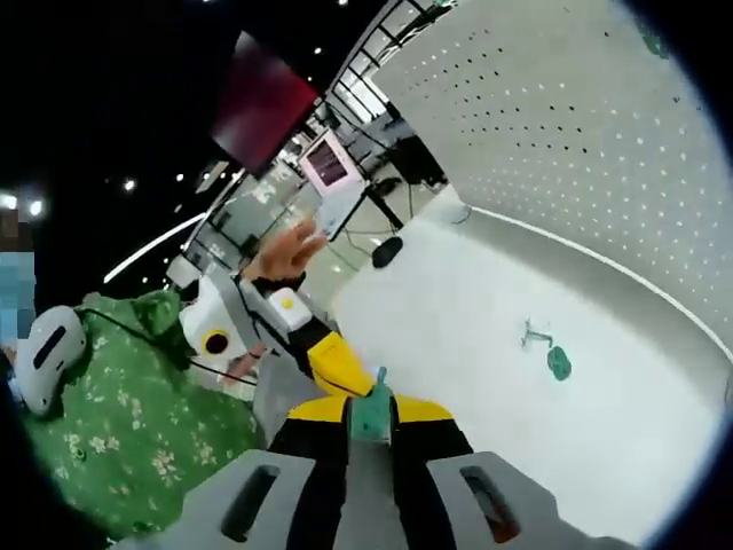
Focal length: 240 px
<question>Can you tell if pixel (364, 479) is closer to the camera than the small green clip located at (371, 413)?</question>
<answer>nope</answer>
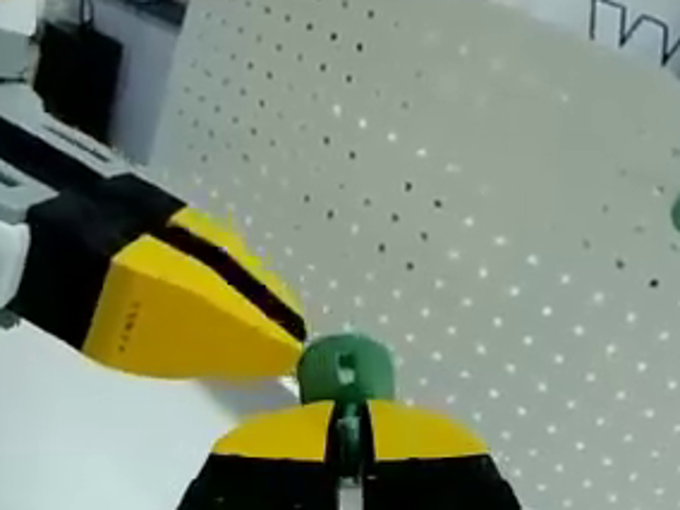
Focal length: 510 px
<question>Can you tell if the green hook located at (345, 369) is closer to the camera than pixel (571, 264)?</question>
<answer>yep</answer>
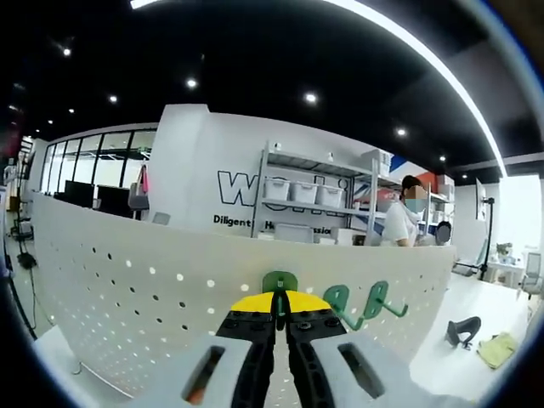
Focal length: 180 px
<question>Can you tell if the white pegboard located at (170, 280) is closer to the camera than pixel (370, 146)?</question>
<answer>yep</answer>
